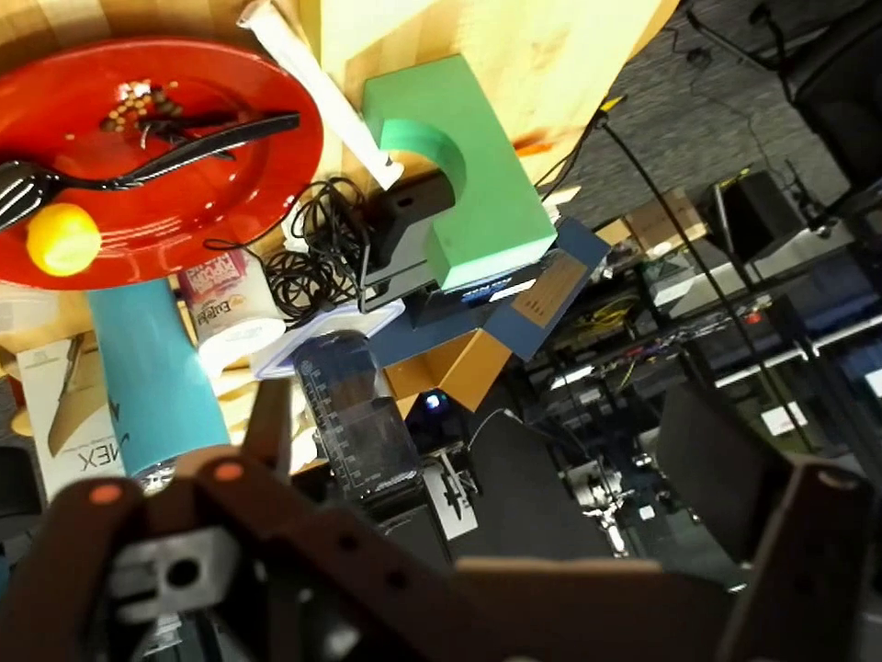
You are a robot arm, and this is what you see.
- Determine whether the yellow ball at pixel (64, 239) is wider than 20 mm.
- yes
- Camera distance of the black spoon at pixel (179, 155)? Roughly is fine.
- roughly 0.42 m
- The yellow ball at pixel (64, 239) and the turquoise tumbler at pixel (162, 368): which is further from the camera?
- the turquoise tumbler
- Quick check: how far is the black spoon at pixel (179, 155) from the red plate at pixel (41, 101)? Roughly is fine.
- roughly 0.08 m
